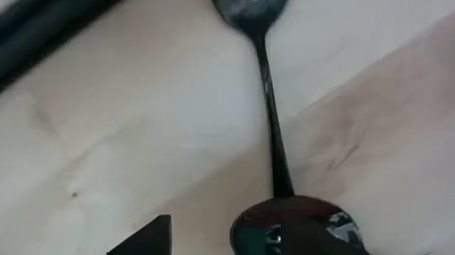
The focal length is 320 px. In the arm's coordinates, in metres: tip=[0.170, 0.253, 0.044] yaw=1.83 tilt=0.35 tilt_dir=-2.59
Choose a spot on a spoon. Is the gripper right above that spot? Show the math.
Spoon: pixel (249, 11)
Going straight down, the gripper lands at: (228, 211)
Offset right in the picture ≈ 0.009 m
Offset up in the picture ≈ 0.090 m
Picture right, in the arm's axes = (cos(yaw), sin(yaw)) = (cos(1.83), sin(1.83)) = (-0.256, 0.967)
Picture up, in the arm's axes = (-sin(yaw), cos(yaw)) = (-0.967, -0.256)
Move = offset right × picture right + offset up × picture up = 0.009 × (-0.256, 0.967) + 0.090 × (-0.967, -0.256) = (-0.089, -0.014) m
New position = tip + move = (0.170, 0.253) + (-0.089, -0.014) = (0.081, 0.239) m
Length of the move = √((-0.089)² + (-0.014)²) = 0.090 m
Lined up (within 0.02 m)? 0.090 ≥ 0.02, so no
